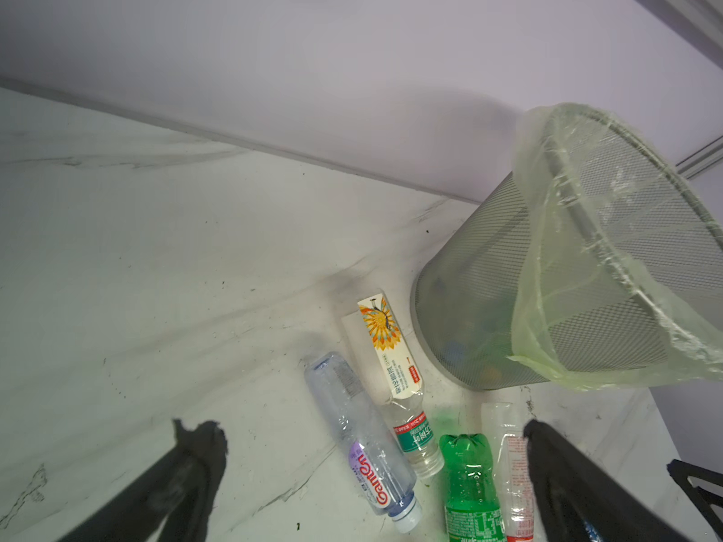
The distance from the camera to the point at [130, 216] is 38.4 cm.
From the viewpoint of this photo, the point at [33, 79] is 40.8 cm away.
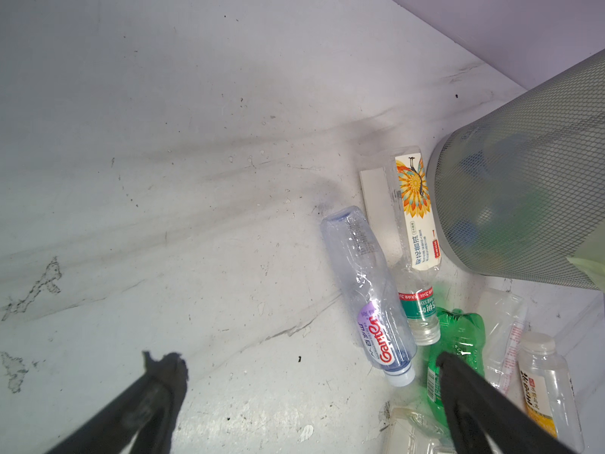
The distance from the camera to the point at [337, 206] is 30.0 cm.
From the viewpoint of this photo, the point at [352, 112] is 31.9 cm away.
